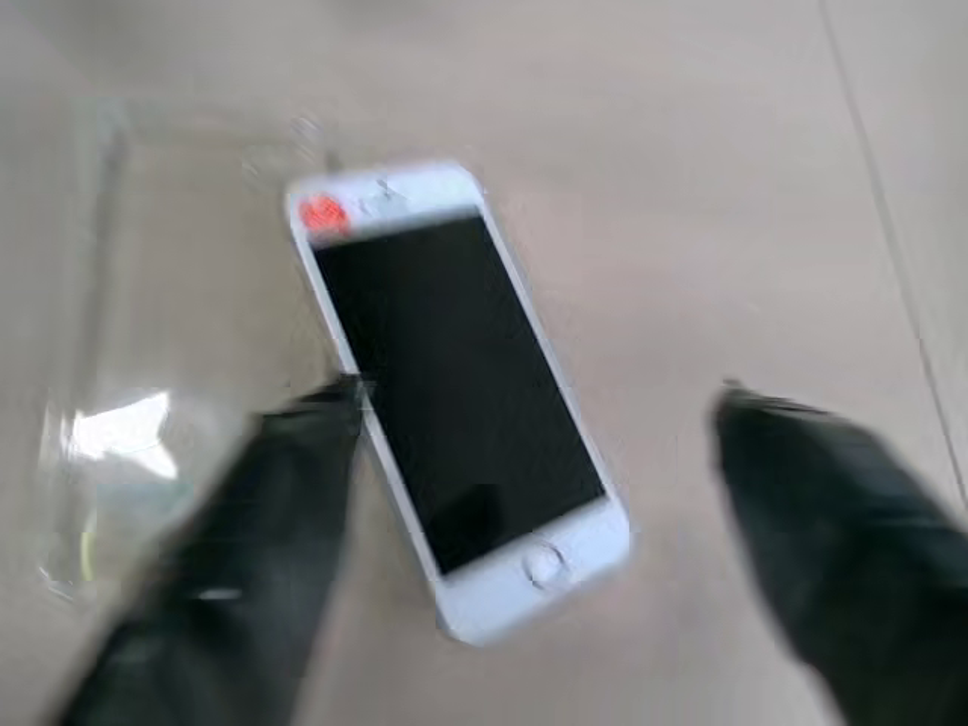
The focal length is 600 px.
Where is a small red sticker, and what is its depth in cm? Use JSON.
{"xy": [321, 212], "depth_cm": 15.2}
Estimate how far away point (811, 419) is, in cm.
7.8
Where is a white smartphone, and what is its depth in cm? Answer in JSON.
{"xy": [511, 513], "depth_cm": 13.9}
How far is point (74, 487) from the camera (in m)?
0.125
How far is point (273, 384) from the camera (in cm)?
14.2
